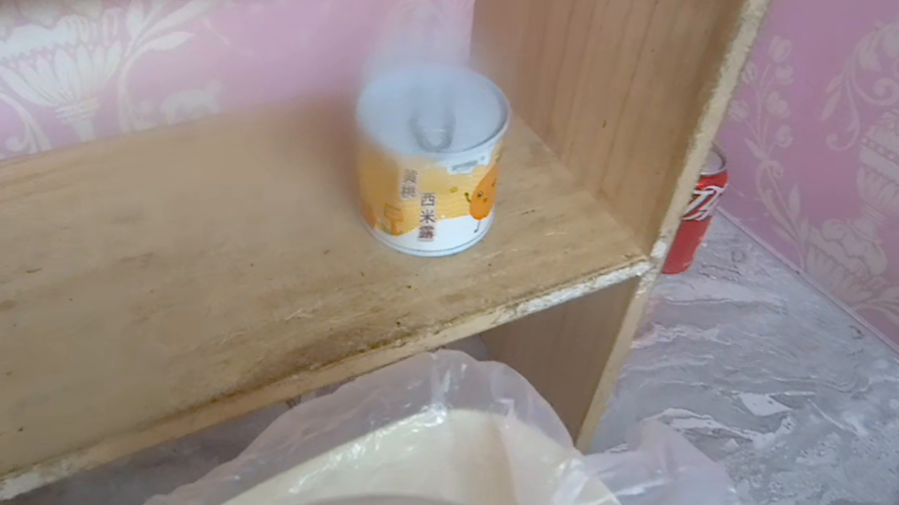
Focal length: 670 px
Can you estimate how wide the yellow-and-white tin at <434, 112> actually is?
Approximately 7 centimetres.
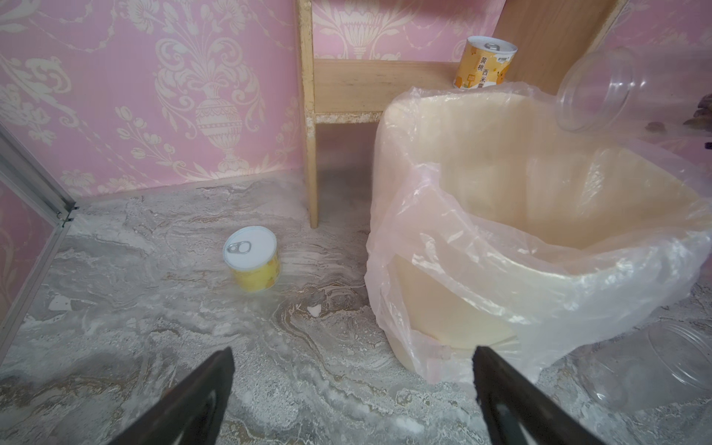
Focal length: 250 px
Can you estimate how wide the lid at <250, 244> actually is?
Approximately 7 centimetres.
